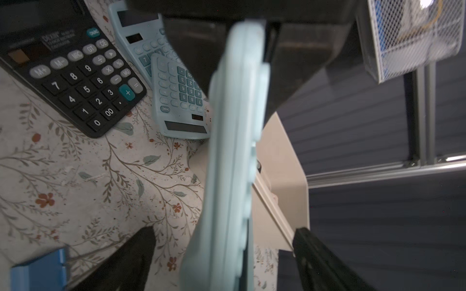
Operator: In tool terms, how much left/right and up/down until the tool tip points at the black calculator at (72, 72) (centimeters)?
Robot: 18.3 to the left, 7.1 up
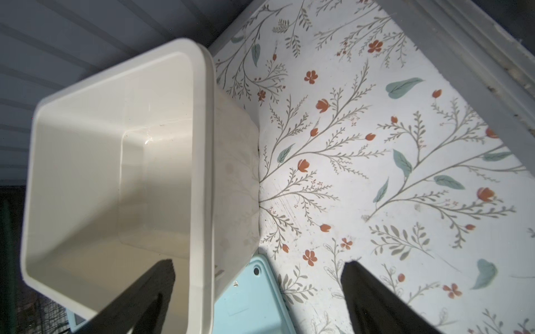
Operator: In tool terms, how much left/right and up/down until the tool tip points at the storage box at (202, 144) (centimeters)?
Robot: 4.0 to the left, 4.1 up
